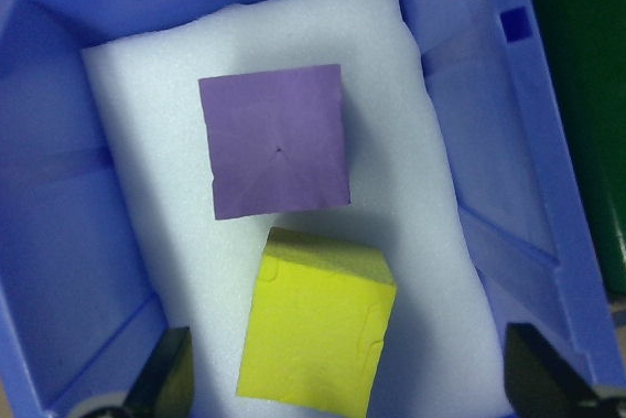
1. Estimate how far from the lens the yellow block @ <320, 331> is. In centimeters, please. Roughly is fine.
21 centimeters
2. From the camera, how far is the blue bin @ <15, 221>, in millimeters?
186 millimeters
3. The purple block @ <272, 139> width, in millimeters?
55 millimeters
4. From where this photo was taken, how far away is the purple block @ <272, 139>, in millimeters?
208 millimeters
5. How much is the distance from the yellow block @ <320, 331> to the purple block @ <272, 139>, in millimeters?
83 millimeters
